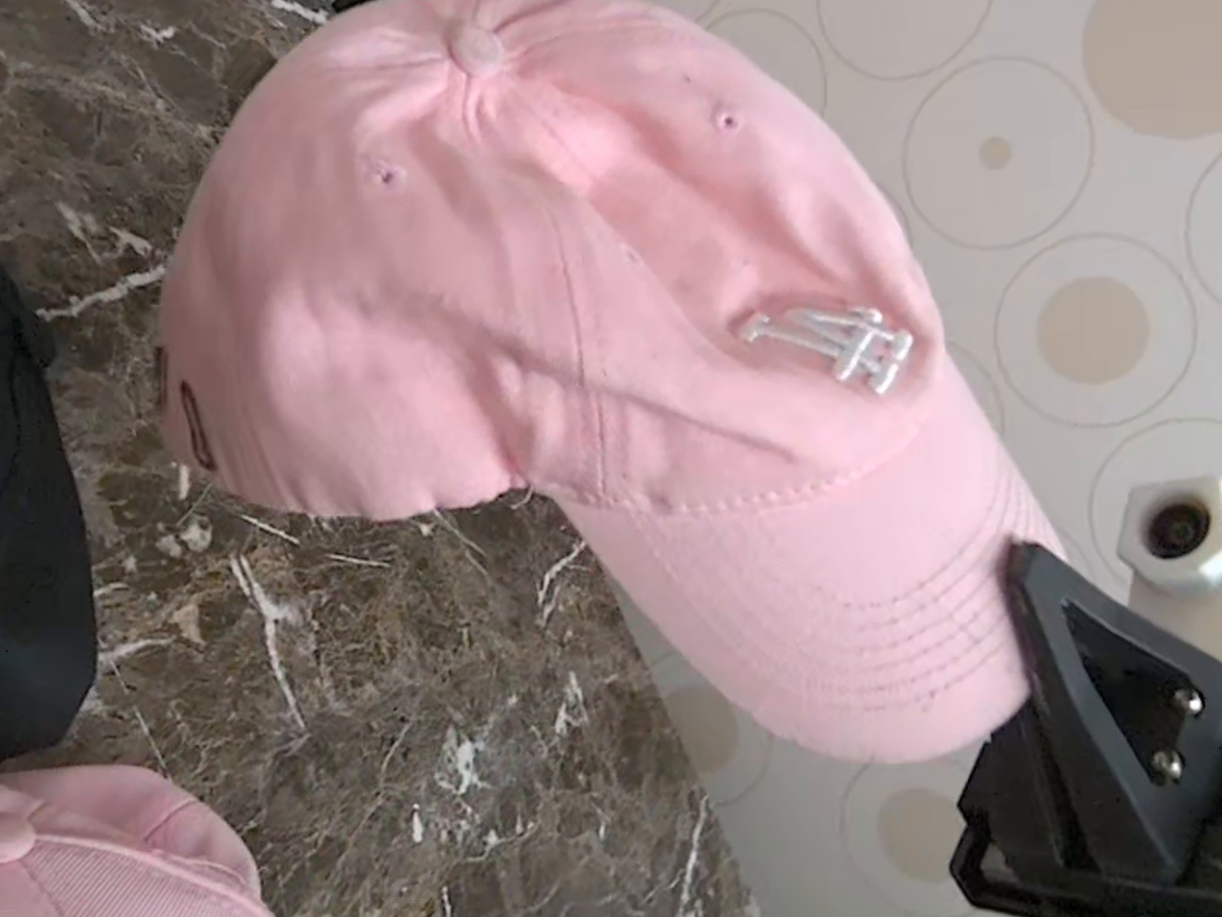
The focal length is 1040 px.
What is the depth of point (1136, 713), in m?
0.29
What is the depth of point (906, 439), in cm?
25.2
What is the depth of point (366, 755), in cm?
43.5
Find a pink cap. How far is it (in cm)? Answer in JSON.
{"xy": [536, 257], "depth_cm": 23.8}
